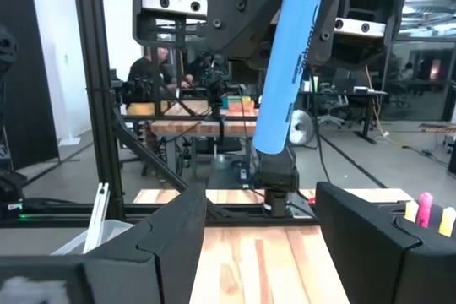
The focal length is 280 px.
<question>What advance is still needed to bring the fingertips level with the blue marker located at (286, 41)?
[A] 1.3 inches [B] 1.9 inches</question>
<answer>A</answer>
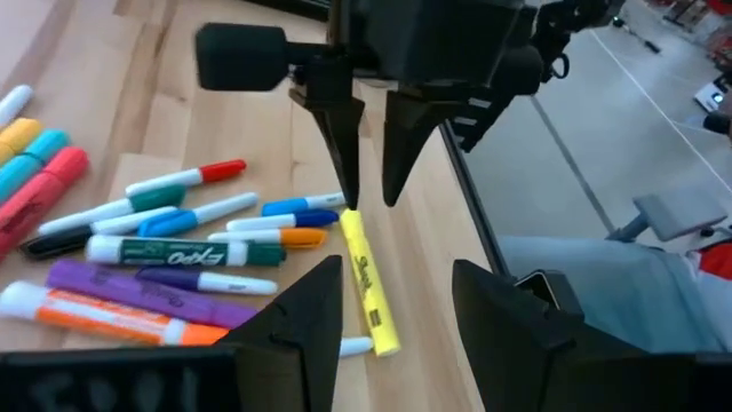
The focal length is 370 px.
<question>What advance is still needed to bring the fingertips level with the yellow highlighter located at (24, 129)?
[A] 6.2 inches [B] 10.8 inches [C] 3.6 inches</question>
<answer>A</answer>
